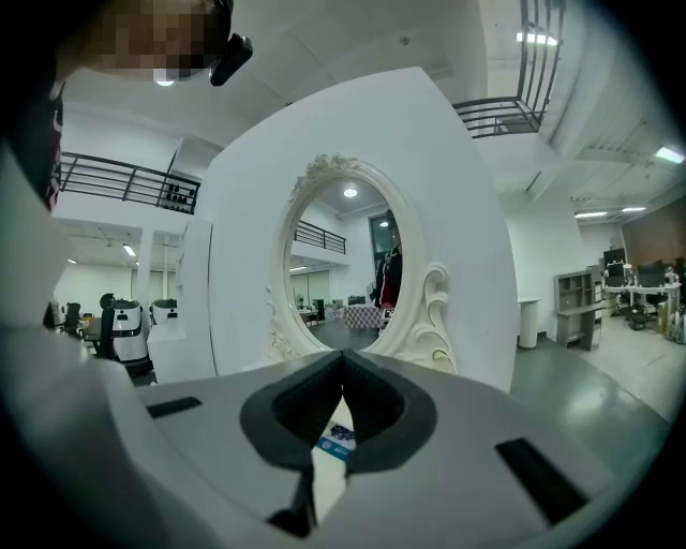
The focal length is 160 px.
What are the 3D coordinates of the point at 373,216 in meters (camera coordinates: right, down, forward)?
(0.088, -0.165, 0.452)

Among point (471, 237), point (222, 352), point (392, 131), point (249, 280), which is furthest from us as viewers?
point (222, 352)

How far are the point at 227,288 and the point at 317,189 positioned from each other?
3.071 feet

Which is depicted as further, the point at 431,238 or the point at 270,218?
the point at 270,218

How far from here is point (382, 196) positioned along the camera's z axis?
0.41 meters

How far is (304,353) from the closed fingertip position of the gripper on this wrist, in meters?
0.46

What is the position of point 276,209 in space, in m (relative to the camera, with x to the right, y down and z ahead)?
(-0.310, -0.291, 0.685)

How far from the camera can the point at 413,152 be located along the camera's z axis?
37.0 cm

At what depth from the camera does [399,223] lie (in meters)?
0.35

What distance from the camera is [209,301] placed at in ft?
4.16

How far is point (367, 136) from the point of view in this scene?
44.2cm

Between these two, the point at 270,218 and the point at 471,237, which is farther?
the point at 270,218

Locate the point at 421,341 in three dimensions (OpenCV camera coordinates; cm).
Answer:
(17.0, 15.0, 31.5)

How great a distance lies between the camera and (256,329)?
0.74m

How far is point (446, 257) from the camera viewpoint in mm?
330

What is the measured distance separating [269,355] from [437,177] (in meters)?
0.85

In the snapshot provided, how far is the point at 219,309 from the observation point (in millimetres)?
1097

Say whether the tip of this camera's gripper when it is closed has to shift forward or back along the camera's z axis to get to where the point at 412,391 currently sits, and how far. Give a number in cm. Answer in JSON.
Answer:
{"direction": "back", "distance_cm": 5.0}

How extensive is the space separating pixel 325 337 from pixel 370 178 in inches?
20.25

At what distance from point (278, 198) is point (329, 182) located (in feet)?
1.01

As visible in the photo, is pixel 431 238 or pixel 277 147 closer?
pixel 431 238

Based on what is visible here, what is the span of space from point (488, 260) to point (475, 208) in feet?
0.40

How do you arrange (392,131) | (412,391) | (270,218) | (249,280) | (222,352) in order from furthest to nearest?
(222,352) → (249,280) → (270,218) → (392,131) → (412,391)

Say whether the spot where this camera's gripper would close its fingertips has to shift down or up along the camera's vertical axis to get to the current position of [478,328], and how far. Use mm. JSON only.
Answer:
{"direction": "down", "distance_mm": 70}

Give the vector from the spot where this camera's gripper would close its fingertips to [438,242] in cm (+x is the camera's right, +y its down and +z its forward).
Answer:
(22.8, -12.2, 23.2)

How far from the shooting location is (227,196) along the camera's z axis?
1.17 m

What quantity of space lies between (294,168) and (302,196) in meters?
0.21
